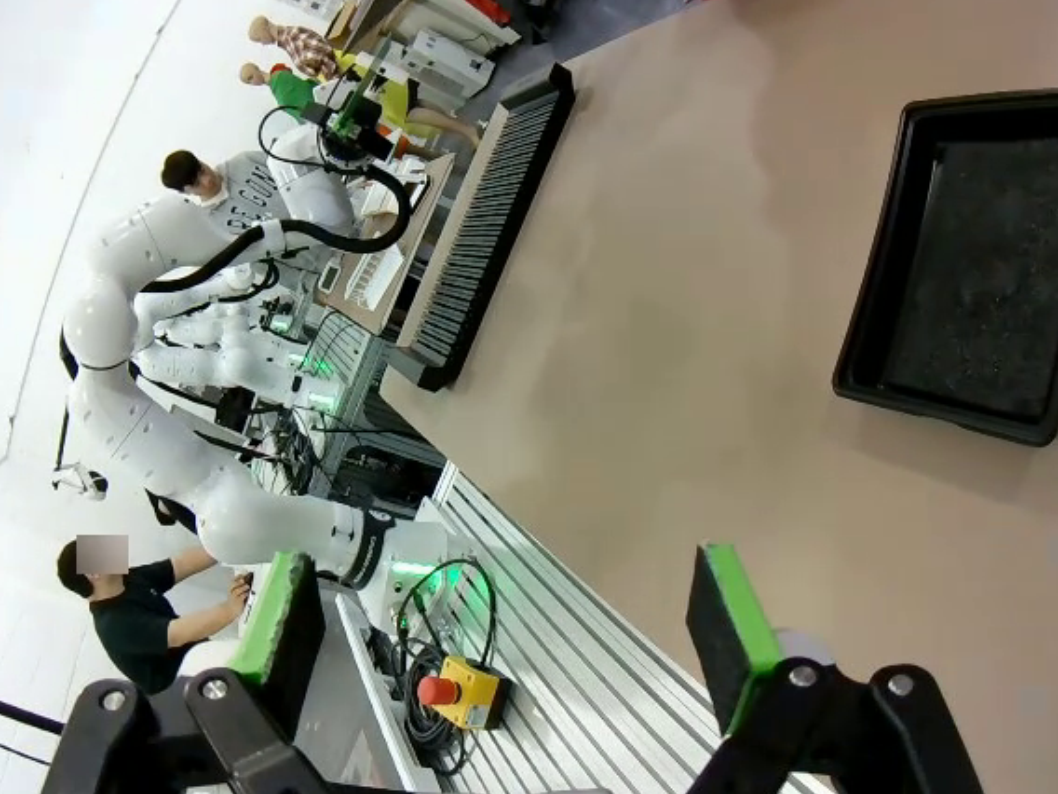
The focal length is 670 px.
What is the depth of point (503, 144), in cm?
97.8
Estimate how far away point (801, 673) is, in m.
0.108
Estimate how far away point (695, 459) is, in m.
0.447
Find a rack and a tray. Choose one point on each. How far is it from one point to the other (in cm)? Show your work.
Rack: pixel (490, 219), depth ≈ 91.6 cm
Tray: pixel (965, 274), depth ≈ 29.0 cm
Offset in the image plane ≈ 29.5 cm
Depth offset = 91.6 - 29.0 = 62.6 cm
Distance = √(offset in the image plane² + depth offset²) = √(29.5² + 62.6²) = 69.2 cm
